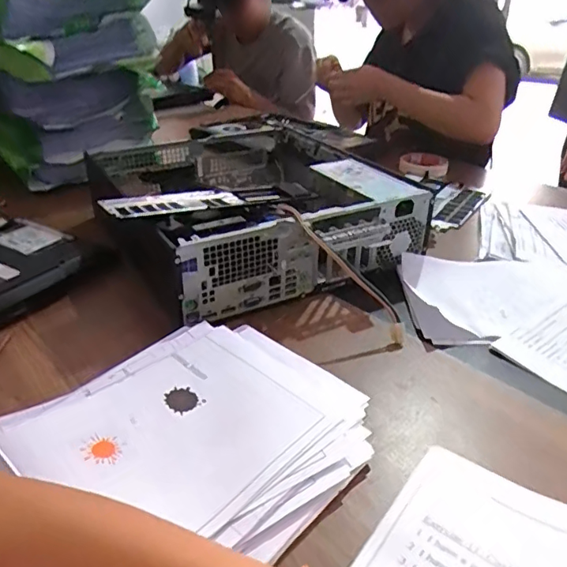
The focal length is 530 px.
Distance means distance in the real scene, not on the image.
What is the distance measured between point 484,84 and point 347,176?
451mm

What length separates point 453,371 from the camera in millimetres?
500

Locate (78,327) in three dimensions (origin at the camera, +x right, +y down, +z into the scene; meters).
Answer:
(-0.235, 0.050, 0.607)

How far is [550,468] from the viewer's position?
412 millimetres

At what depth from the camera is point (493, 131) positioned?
1.02m

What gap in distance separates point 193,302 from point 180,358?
0.09 metres

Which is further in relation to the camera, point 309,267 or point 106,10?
point 106,10

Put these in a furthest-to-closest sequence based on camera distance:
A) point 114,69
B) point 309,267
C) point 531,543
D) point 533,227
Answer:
point 114,69, point 533,227, point 309,267, point 531,543

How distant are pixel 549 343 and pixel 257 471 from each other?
33.9 cm

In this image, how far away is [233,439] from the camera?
387 millimetres

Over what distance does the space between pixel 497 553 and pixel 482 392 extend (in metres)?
0.17

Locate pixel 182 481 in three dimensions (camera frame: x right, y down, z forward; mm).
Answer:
(-68, 134, 359)

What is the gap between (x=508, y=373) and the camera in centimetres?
50.1

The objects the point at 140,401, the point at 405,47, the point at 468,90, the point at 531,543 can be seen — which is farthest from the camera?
the point at 405,47

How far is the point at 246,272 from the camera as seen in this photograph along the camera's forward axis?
54.7cm

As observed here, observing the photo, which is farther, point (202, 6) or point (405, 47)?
point (202, 6)

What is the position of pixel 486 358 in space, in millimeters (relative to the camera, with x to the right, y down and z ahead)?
(199, 74, 518)

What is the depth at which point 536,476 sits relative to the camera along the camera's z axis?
16.00 inches

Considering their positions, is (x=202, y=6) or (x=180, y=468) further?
(x=202, y=6)

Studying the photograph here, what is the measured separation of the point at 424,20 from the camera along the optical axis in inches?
41.98

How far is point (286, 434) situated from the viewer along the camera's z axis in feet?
1.28

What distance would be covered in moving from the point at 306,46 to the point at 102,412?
4.786ft

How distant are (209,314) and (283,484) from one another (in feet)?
0.77
